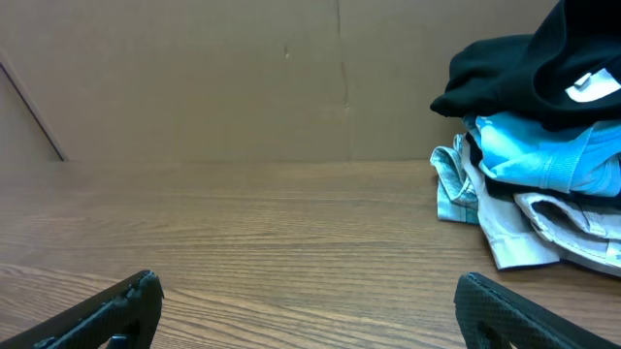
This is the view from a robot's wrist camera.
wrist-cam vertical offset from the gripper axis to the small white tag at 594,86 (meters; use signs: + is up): 0.027
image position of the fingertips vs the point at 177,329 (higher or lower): higher
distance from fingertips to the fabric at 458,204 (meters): 0.356
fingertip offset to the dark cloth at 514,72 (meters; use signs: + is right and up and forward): [0.196, 0.035, 0.241]
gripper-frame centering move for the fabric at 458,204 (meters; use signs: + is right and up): [0.188, -0.129]
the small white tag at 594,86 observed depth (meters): 0.272
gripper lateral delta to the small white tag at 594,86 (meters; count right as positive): 0.249
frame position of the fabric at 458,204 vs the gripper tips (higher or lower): higher
